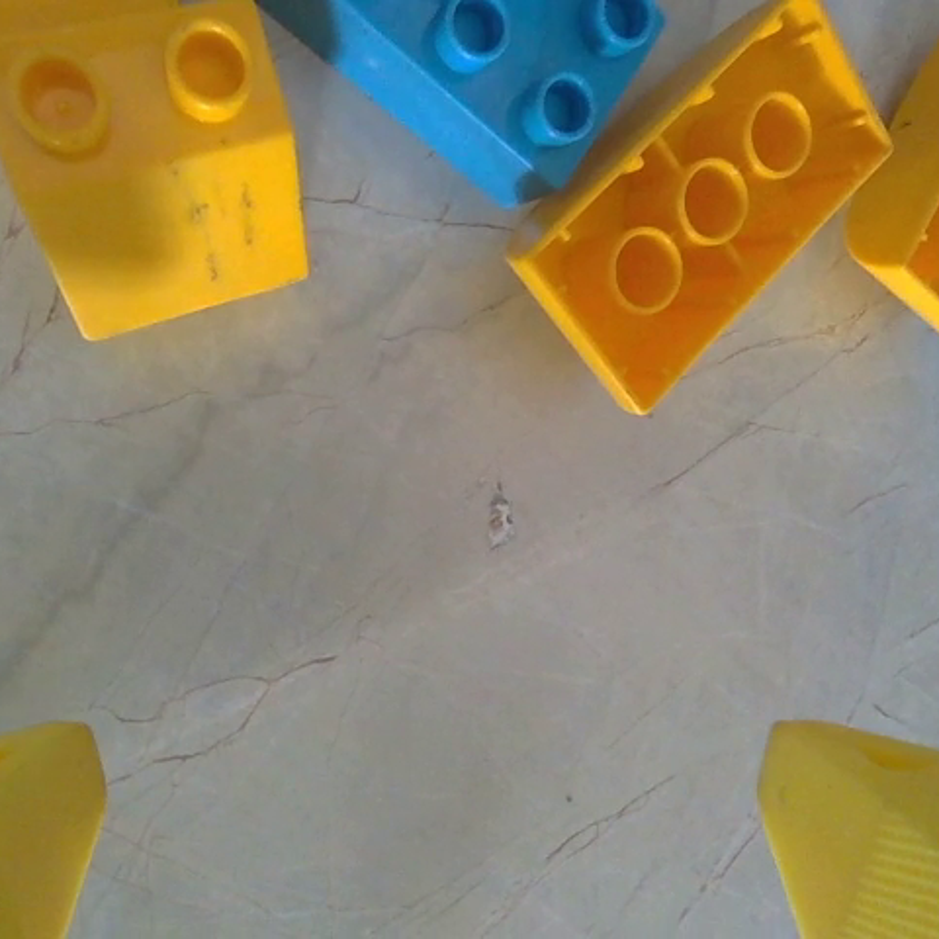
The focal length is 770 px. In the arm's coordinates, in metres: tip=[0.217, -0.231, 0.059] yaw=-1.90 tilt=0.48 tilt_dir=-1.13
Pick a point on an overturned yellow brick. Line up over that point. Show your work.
Overturned yellow brick: pixel (701, 206)
Going straight down, the gripper lands at: (342, 646)
Offset right in the picture ~ 0.054 m
Offset up in the picture ~ 0.073 m
Picture right, in the arm's axes = (cos(yaw), sin(yaw)) = (cos(-1.90), sin(-1.90)) = (-0.323, -0.946)
Picture up, in the arm's axes = (-sin(yaw), cos(yaw)) = (0.946, -0.323)
Move = offset right * picture right + offset up * picture up = 0.054 * (-0.323, -0.946) + 0.073 * (0.946, -0.323) = (0.052, -0.075) m
New position = tip + move = (0.217, -0.231) + (0.052, -0.075) = (0.269, -0.306) m
Distance to move = sqrt(0.052**2 + (-0.075)**2) = 0.091 m
Lined up before the move (within 0.02 m)? 0.091 >= 0.02, so no
